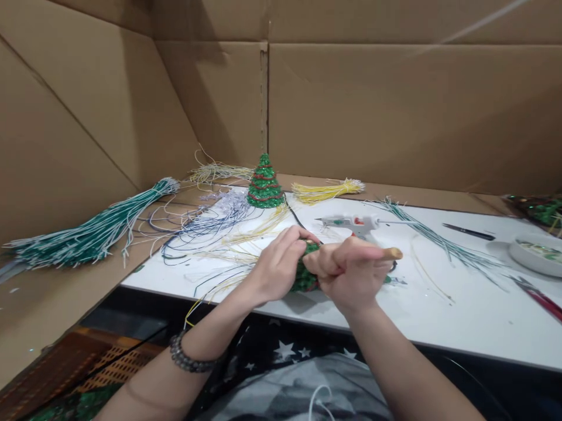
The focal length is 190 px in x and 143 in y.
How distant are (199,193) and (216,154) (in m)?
0.27

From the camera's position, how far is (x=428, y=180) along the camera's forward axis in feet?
2.15

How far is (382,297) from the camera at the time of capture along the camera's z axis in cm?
27.5

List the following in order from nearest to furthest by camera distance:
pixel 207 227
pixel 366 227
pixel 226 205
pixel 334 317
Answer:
1. pixel 334 317
2. pixel 366 227
3. pixel 207 227
4. pixel 226 205

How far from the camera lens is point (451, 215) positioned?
49.9cm

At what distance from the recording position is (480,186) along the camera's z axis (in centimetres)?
62.8

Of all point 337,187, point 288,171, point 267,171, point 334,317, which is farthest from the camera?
point 288,171

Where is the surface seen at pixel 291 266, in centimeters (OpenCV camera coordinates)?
(1.1, 8.1, 20.2)

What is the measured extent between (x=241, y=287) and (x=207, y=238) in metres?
0.18

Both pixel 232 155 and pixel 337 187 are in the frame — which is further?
pixel 232 155

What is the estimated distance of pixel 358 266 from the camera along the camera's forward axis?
0.462ft

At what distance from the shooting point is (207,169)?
66.8cm

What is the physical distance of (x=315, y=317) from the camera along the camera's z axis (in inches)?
9.53

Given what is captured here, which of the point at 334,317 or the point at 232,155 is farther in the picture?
the point at 232,155

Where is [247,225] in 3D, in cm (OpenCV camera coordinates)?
(-7.3, 4.3, 41.1)

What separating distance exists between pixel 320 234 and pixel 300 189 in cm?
21.0

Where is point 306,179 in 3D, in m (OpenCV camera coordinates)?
(0.093, -0.153, 0.680)

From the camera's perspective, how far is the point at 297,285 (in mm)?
222

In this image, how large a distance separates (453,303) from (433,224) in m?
0.26

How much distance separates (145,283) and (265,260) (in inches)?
7.74

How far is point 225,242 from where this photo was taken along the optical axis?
36.3 centimetres

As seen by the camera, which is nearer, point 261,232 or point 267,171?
point 261,232

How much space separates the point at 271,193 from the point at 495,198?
74.5 cm
